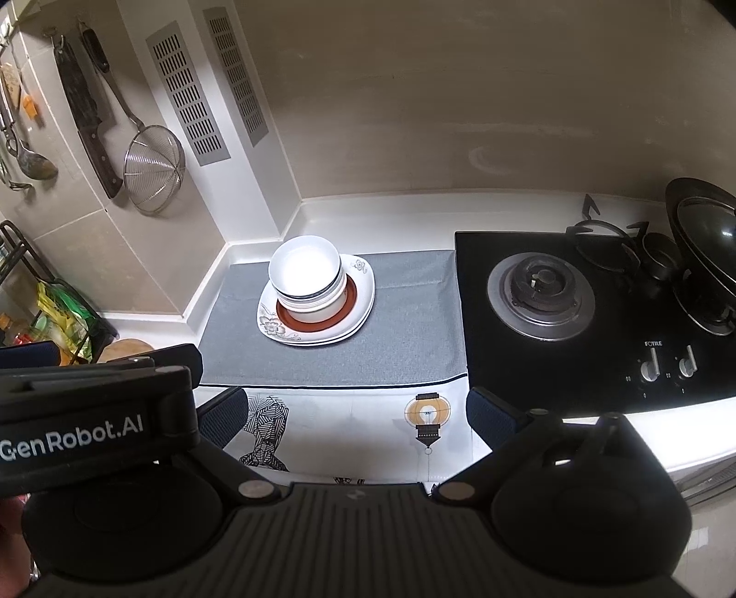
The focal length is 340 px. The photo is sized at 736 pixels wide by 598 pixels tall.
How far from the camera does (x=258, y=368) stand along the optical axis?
0.57 m

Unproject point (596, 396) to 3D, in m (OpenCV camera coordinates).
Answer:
(0.347, 0.128, 0.413)

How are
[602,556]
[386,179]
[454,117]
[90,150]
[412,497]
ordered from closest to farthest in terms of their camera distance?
1. [602,556]
2. [412,497]
3. [90,150]
4. [454,117]
5. [386,179]

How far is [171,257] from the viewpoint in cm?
58.6

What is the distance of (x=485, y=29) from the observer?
1.402 feet

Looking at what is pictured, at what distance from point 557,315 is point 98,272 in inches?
34.51

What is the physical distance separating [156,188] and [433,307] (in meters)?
0.53

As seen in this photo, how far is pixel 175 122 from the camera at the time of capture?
1.688 feet

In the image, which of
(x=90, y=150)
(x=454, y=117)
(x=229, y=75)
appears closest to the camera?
(x=90, y=150)

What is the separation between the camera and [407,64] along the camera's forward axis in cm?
51.4

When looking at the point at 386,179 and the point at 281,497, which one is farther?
the point at 386,179

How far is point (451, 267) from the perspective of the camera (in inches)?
24.81

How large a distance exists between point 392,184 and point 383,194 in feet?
0.11

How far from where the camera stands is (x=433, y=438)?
438 mm

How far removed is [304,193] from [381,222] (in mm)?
201

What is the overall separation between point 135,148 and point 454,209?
0.66m

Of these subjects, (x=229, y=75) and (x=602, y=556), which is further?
(x=229, y=75)

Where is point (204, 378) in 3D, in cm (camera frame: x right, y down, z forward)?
(-29.2, 12.4, 57.3)

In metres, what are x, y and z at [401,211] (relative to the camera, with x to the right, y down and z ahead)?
(0.089, -0.230, 0.771)

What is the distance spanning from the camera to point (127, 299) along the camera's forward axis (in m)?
0.61

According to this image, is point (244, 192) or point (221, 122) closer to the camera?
point (221, 122)

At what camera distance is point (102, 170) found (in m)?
0.38

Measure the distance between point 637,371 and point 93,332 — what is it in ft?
3.69
